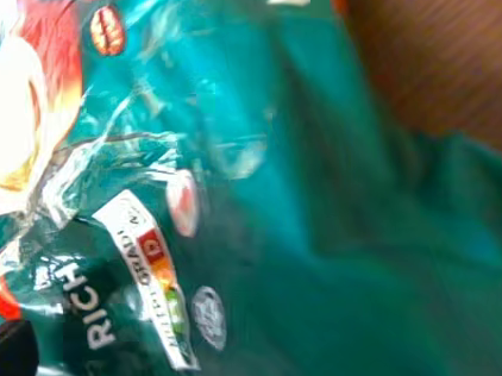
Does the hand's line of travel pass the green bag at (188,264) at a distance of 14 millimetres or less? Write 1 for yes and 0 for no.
0

